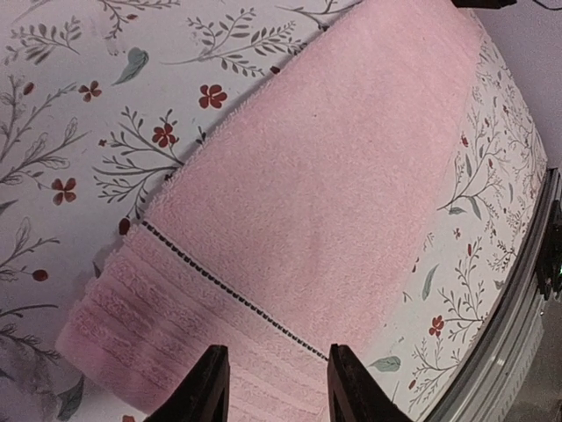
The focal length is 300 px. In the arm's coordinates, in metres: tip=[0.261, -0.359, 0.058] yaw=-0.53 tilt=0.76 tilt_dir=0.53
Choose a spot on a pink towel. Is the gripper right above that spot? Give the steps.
Pink towel: pixel (274, 252)
Going straight down, the gripper lands at: (235, 329)
Gap right in the picture ≈ 0.021 m
Gap up in the picture ≈ 0.040 m
Picture right, in the arm's axes = (cos(yaw), sin(yaw)) = (cos(-0.53), sin(-0.53)) = (0.863, -0.506)
Picture up, in the arm's axes = (-sin(yaw), cos(yaw)) = (0.506, 0.863)
Move = gap right · picture right + gap up · picture up = 0.021 · (0.863, -0.506) + 0.040 · (0.506, 0.863) = (0.038, 0.024) m
New position = tip + move = (0.261, -0.359) + (0.038, 0.024) = (0.299, -0.335) m
Distance to move = √(0.038² + 0.024²) = 0.045 m
Lined up (within 0.02 m)? 0.045 ≥ 0.02, so no
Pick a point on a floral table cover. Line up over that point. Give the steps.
Floral table cover: pixel (116, 87)
Going straight down, the gripper lands at: (235, 329)
Gap right in the picture ≈ -0.071 m
Gap up in the picture ≈ 0.122 m
Picture right, in the arm's axes = (cos(yaw), sin(yaw)) = (cos(-0.53), sin(-0.53)) = (0.863, -0.506)
Picture up, in the arm's axes = (-sin(yaw), cos(yaw)) = (0.506, 0.863)
Move = gap right · picture right + gap up · picture up = -0.071 · (0.863, -0.506) + 0.122 · (0.506, 0.863) = (0.000, 0.141) m
New position = tip + move = (0.261, -0.359) + (0.000, 0.141) = (0.261, -0.218) m
Distance to move = √(0.000² + 0.141²) = 0.141 m
Lined up to begin with (within 0.02 m)? 0.141 ≥ 0.02, so no
